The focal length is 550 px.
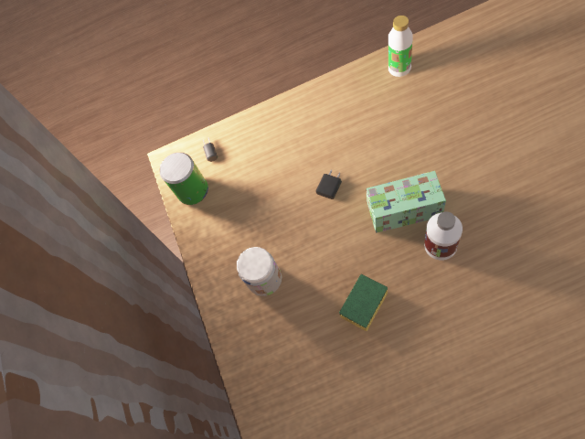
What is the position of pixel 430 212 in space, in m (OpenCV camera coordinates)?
(0.265, -0.013, 1.069)

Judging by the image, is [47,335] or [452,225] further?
[452,225]

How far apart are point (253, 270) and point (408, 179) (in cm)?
34.1

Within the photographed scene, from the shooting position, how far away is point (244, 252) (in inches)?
40.56

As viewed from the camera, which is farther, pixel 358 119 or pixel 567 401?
pixel 358 119

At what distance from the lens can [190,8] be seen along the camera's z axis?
2315 millimetres

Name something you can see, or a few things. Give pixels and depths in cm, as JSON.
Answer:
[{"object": "charger", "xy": [209, 151], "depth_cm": 122.2}, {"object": "sponge", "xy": [364, 302], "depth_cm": 102.1}, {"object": "jar", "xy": [259, 271], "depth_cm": 101.1}, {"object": "bottle", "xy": [399, 47], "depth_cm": 116.1}]

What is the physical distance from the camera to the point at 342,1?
2192mm

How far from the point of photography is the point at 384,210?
1.044 m

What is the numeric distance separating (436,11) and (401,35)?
1.083m

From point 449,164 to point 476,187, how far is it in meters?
0.073

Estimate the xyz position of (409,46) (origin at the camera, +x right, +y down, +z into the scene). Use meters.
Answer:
(0.244, -0.363, 1.167)

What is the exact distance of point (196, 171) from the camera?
1135mm

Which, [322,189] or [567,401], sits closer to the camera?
[567,401]

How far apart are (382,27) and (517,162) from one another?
1.165 m

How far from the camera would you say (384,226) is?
1.085m

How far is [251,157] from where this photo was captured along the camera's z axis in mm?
1226

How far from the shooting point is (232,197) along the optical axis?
1.193 metres
